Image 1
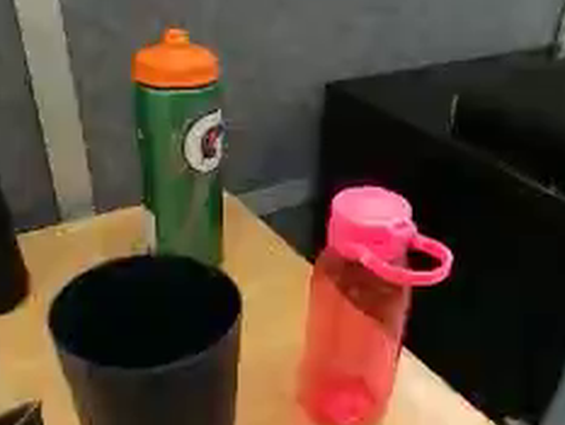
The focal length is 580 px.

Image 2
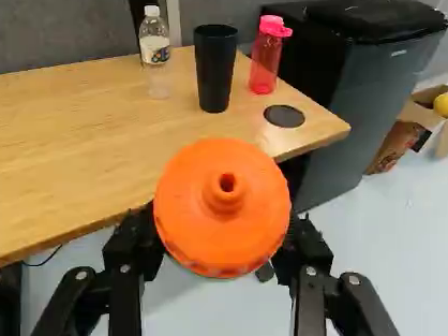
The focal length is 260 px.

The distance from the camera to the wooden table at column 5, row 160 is 17.9 inches.
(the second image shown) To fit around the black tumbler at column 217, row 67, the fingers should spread 2.9 inches.
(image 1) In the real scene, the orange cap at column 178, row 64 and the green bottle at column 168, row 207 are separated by 4.7 inches, point to point.
